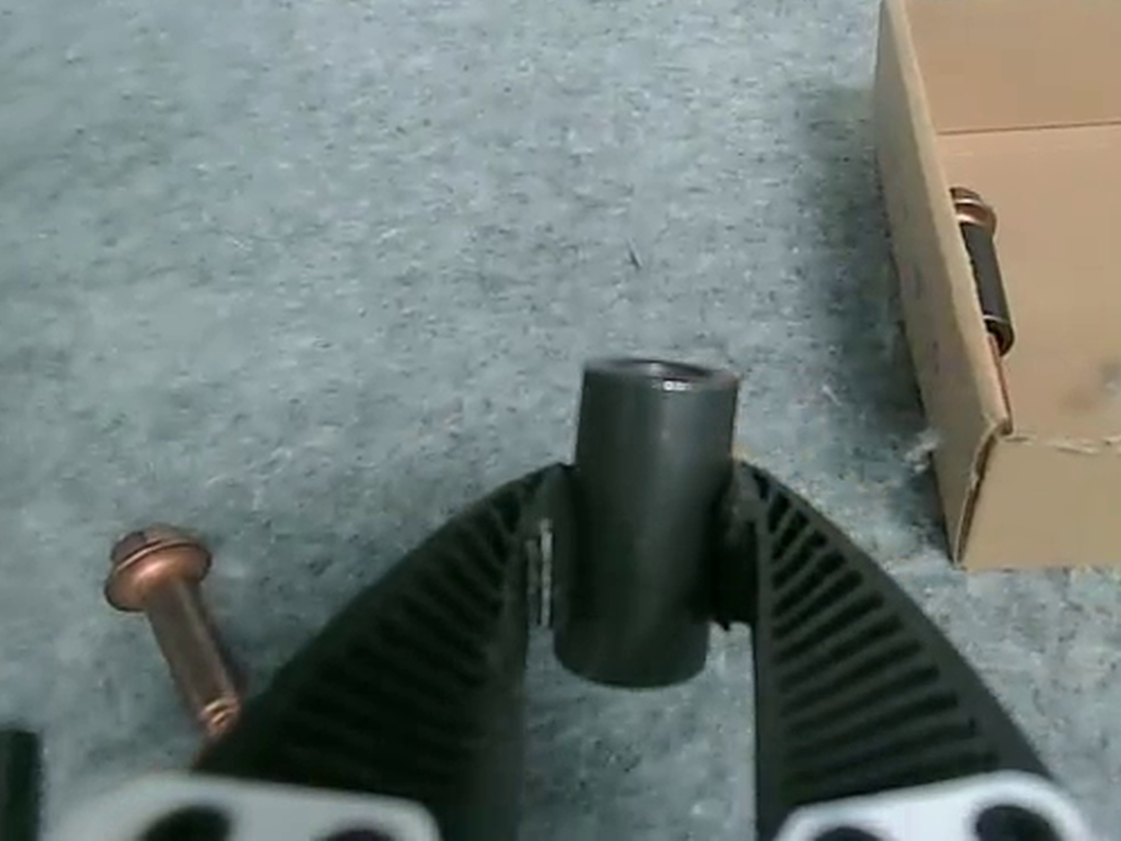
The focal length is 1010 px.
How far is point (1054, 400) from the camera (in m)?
0.24
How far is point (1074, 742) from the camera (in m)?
0.19
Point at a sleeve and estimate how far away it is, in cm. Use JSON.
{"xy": [650, 515], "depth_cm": 11.4}
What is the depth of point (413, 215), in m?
0.31
